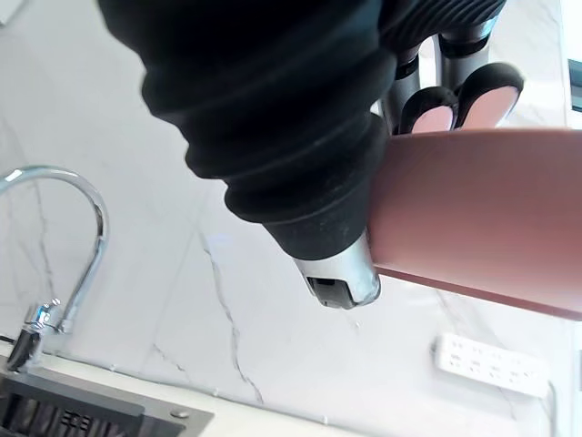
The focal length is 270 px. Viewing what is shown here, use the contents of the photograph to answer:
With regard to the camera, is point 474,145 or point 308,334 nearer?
point 474,145

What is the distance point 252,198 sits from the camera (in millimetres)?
61

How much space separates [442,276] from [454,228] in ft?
0.078

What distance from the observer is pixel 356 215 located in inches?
2.78

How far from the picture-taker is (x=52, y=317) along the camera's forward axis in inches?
19.00

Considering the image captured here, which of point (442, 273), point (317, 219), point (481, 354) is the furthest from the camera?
point (481, 354)

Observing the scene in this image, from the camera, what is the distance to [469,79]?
0.119 meters

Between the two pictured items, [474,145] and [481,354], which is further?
[481,354]

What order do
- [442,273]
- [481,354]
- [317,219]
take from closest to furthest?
[317,219] < [442,273] < [481,354]

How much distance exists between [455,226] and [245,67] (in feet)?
0.234

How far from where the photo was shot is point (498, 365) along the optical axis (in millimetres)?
464

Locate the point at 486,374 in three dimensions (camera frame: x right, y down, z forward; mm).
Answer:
(342, 245, 461)

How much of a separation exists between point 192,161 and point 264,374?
0.504 metres

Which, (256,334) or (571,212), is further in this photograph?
(256,334)

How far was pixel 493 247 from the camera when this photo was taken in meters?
0.077

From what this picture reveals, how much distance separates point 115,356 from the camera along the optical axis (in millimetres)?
493

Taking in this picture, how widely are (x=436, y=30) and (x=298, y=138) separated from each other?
0.071 meters

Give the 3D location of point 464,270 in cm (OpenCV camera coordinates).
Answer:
(5.7, 1.3, 8.7)

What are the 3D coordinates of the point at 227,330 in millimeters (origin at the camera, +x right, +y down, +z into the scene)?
(-104, 189, 512)

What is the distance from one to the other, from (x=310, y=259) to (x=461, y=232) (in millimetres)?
44

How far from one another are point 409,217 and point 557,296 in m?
0.050

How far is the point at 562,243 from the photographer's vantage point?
0.230 feet

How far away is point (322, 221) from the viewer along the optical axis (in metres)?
0.066
